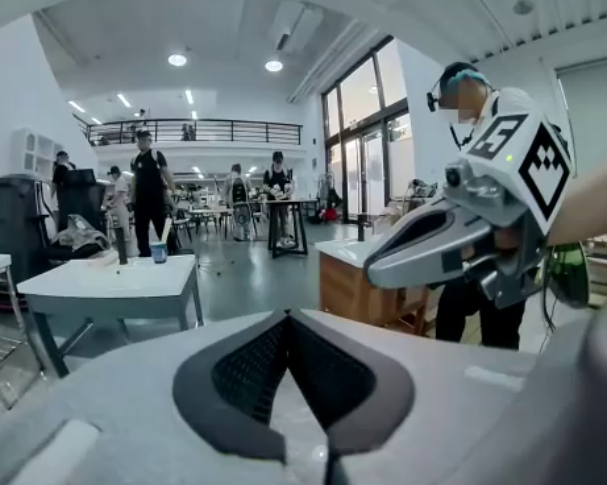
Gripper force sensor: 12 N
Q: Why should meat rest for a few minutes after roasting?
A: Resting lets the juices settle back through the meat, so less runs out when it's carved.
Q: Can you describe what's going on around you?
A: I'm looking out over a gripper into a large, bright hall with white walls, tall windows and a railed balcony. A person on the right is near another grey gripper with black-and-white markers on it. Several other people are standing further back among tables.
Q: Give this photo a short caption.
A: Hand-held grippers in a busy, bright hall
Q: Calculate the distance from the point at (381,119) to the cup near (157,253). Measure in meters.
A: 4.67 m
Q: How far away from the viewer does the cup near (157,253) sit? Measure in meters.
A: 0.78 m
Q: Tell me if the point at (356,104) is beyond 3.4 m from the camera.
A: yes
Q: Please tell me the depth of the point at (270,249) as seen from the camera. Measure in meters.
A: 2.94 m
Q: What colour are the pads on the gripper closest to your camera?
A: The pads on the gripper closest to my camera are black.
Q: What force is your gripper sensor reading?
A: My gripper force sensor is reading 12 N.
